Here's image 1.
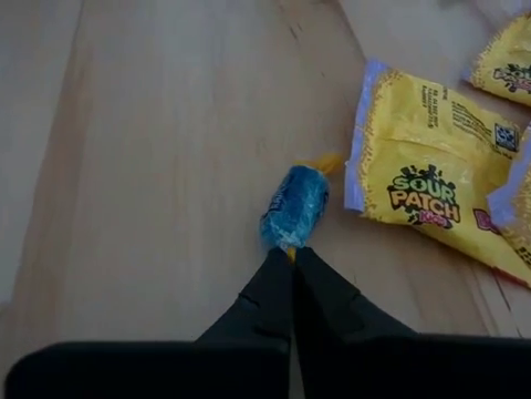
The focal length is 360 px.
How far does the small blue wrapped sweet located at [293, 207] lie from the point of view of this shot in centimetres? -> 11.0 cm.
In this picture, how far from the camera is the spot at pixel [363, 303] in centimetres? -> 7.1 cm.
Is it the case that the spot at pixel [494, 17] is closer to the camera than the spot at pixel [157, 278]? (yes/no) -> No.
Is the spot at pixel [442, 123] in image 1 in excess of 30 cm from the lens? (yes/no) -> No.
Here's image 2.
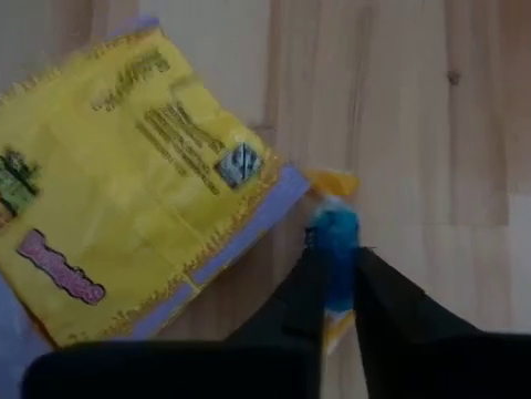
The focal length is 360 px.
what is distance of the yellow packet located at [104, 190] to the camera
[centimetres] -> 9.9 cm.
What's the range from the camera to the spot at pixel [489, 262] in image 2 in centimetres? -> 12.7 cm.
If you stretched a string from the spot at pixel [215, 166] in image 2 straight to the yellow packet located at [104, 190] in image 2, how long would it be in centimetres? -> 3.0 cm.
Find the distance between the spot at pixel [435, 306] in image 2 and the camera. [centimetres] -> 6.6 cm.
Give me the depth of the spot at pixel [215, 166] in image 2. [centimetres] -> 10.3 cm.
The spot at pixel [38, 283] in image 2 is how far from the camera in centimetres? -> 9.4 cm.
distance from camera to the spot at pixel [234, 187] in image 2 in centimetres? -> 10.3 cm.
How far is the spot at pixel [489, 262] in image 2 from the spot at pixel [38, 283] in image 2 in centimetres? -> 14.4 cm.
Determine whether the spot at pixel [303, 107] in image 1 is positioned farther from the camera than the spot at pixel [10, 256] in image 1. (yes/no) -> Yes.
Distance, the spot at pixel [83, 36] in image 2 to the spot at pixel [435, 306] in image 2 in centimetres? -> 12.3 cm.
